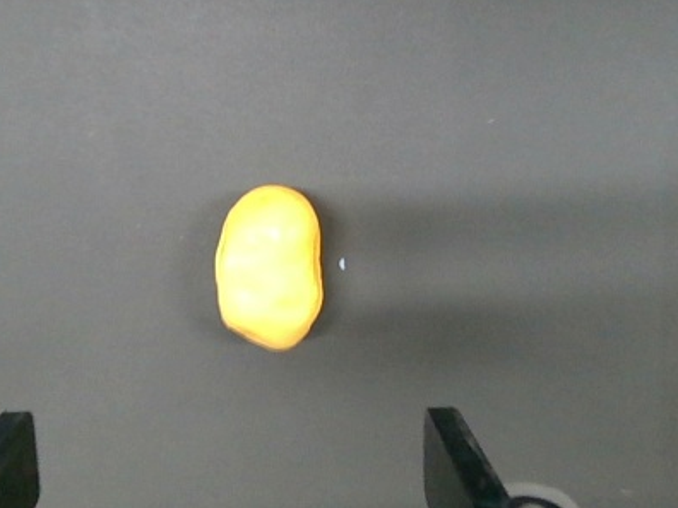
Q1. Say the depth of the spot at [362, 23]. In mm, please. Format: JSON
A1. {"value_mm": 375}

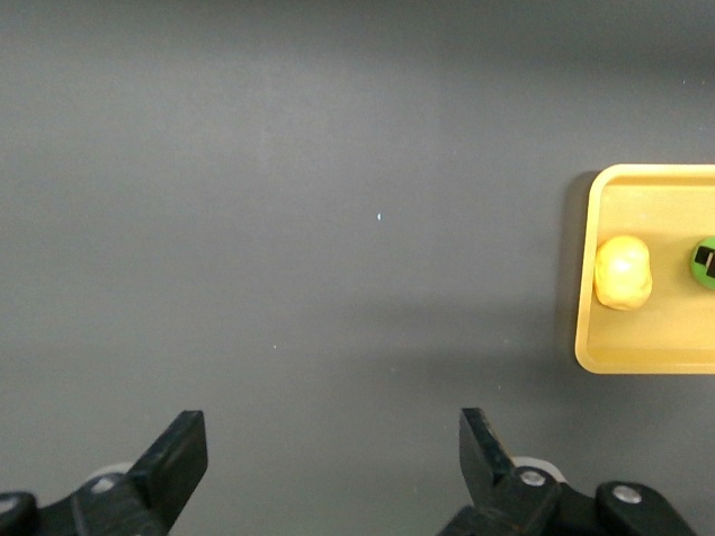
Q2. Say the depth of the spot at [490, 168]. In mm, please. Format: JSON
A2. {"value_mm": 543}

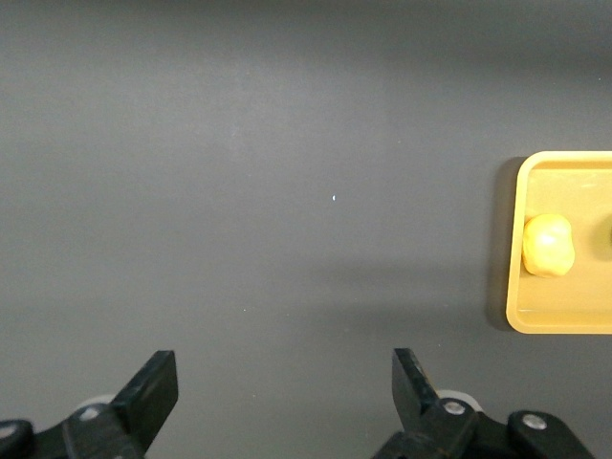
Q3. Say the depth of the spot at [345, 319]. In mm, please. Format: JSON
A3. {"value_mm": 573}

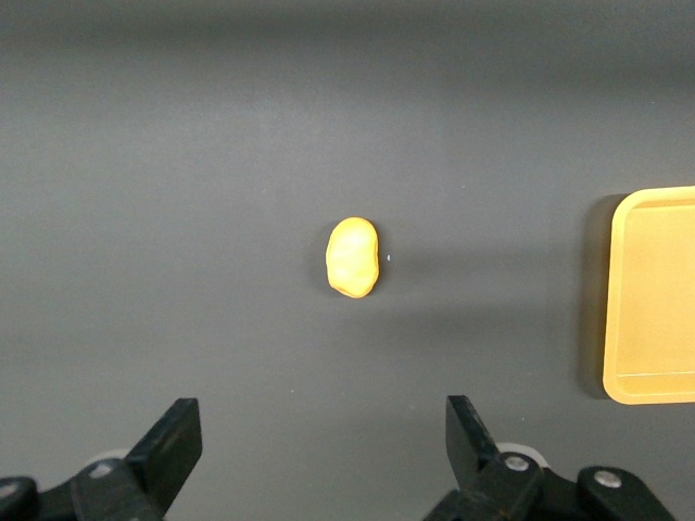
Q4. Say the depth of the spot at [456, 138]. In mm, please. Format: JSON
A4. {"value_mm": 487}

